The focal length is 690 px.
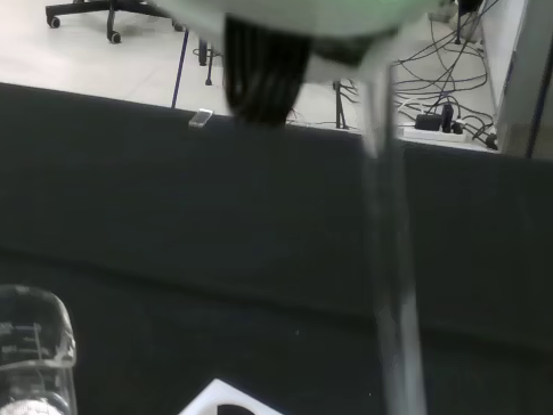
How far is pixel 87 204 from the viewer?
642mm

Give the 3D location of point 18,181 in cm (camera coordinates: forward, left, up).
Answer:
(66.9, 24.9, 2.5)

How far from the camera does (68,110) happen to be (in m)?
0.825

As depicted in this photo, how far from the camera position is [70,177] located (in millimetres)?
684

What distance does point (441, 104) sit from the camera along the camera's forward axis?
286.5 cm

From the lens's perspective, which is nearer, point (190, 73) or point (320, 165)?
point (320, 165)

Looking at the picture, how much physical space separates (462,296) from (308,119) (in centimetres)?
222.4

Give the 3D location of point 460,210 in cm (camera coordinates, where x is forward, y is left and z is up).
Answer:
(67.4, -17.5, -0.3)

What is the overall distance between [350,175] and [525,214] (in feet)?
0.562

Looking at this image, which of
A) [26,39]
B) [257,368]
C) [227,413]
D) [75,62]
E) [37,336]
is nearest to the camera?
[227,413]

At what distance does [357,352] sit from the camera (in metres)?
0.493

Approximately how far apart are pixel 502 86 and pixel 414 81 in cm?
52.7

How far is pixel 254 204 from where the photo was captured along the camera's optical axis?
2.164 ft

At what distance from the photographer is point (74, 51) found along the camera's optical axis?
3164 mm

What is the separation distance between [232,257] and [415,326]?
16.0cm

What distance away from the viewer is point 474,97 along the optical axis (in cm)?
296.4

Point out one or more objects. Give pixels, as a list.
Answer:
- clear blurred bar [395,317]

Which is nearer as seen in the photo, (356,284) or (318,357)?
(318,357)
